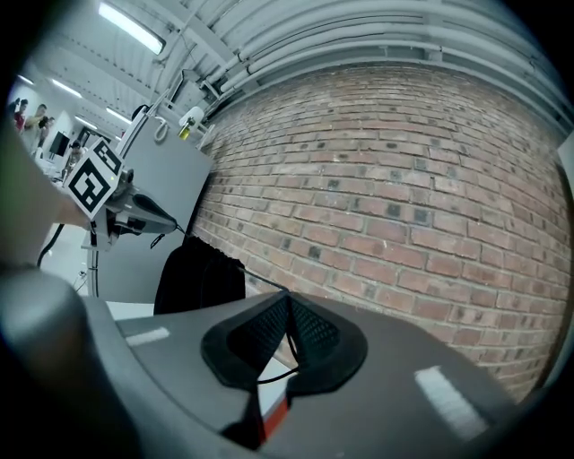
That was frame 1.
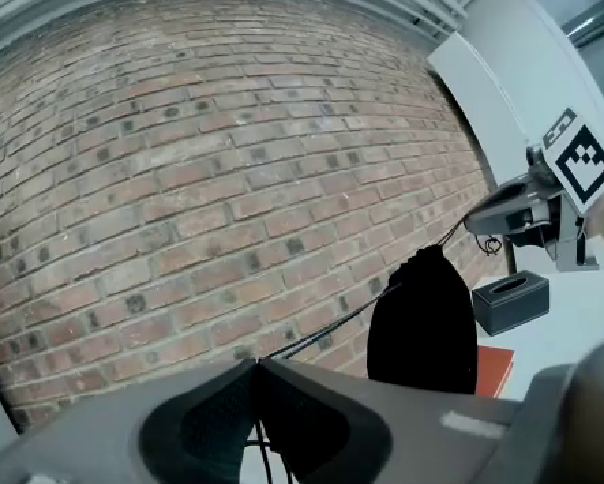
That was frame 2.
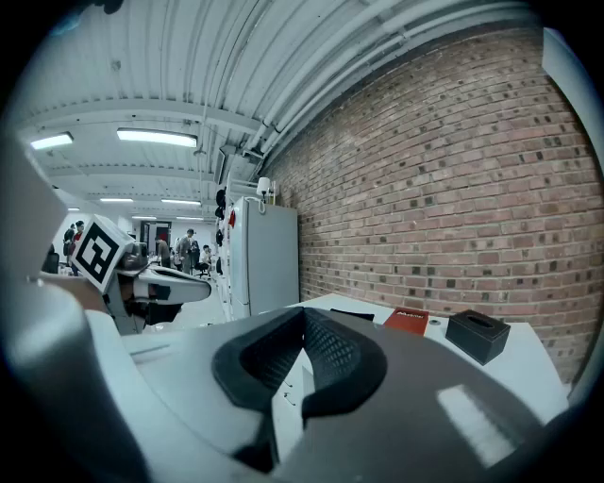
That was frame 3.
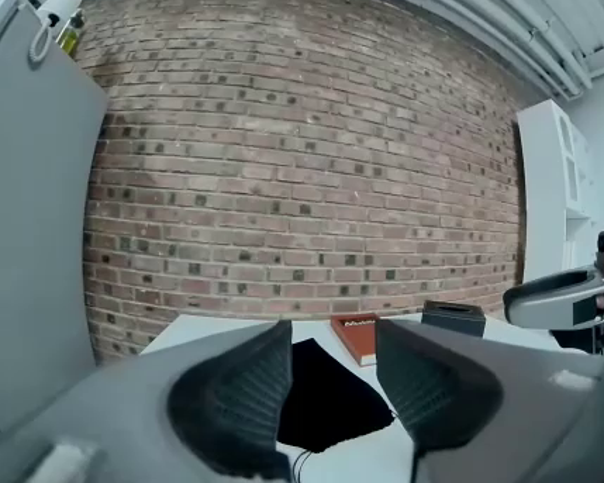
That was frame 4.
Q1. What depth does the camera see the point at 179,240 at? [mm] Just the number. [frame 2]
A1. 361

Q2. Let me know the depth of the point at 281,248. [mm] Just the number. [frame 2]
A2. 451

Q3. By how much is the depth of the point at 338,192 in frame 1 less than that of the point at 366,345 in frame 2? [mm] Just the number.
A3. 93

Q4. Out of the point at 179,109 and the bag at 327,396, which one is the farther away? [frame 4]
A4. point at 179,109

